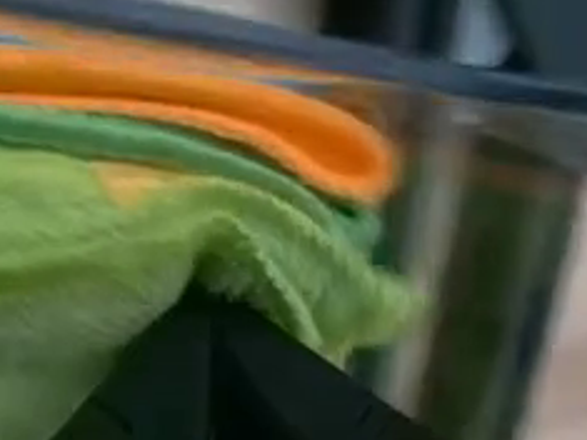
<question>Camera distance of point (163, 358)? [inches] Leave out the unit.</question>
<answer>3.3</answer>
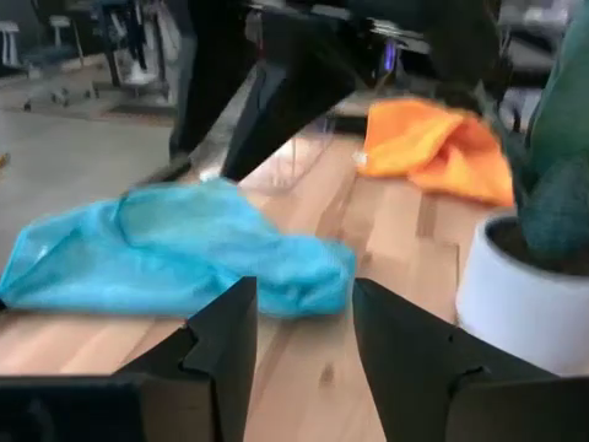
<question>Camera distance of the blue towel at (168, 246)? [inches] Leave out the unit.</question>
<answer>15.3</answer>
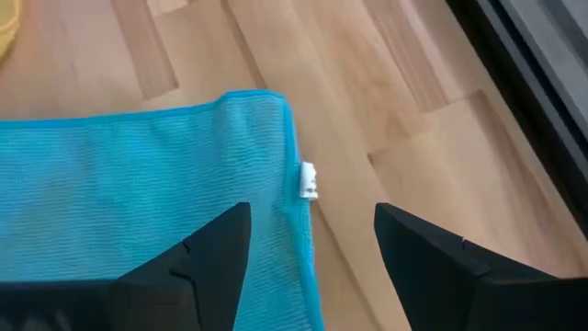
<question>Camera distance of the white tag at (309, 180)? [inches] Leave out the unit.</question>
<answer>6.5</answer>
